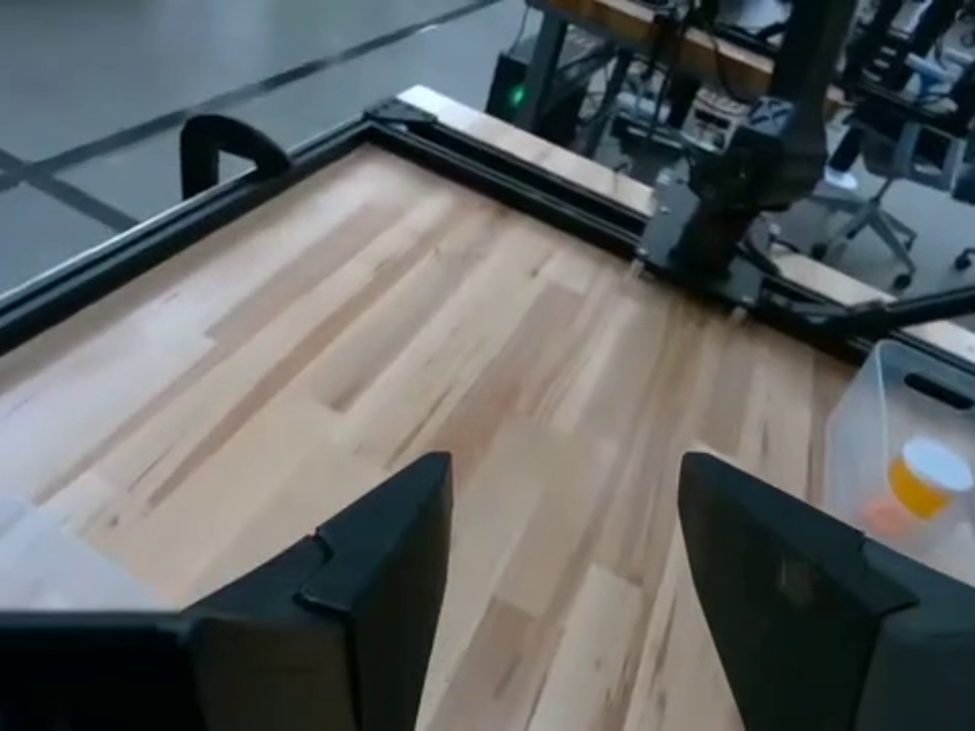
Distance from the claw tips to the white cap is estimated at 17.0 in.
